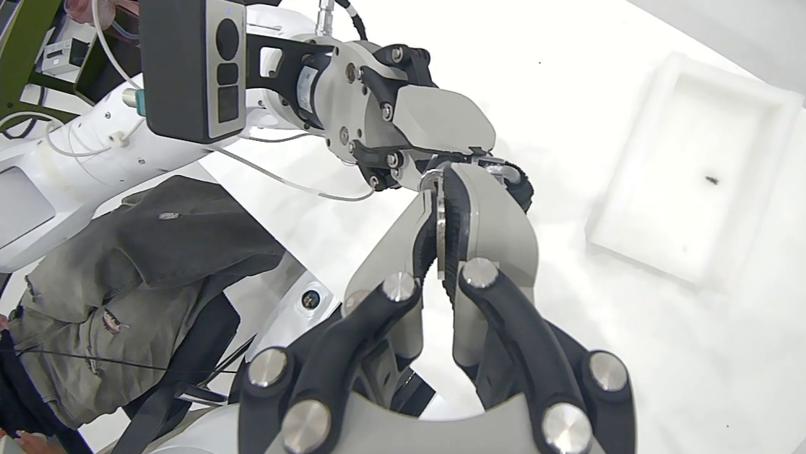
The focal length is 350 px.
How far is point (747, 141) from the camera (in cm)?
40.5
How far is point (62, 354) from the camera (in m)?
0.645
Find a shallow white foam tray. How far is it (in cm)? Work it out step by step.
Location: (695, 183)
Edges: (653, 269), (731, 73)
Apparent size = √((731 − 653)² + (269 − 73)²) = 211 px
Actual size ≈ 26.0 cm
Distance = focal length × actual size ÷ apparent size = 350 × 26.0 ÷ 211 = 43.1 cm
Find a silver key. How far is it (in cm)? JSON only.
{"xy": [440, 228], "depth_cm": 11.1}
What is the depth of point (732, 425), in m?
0.396
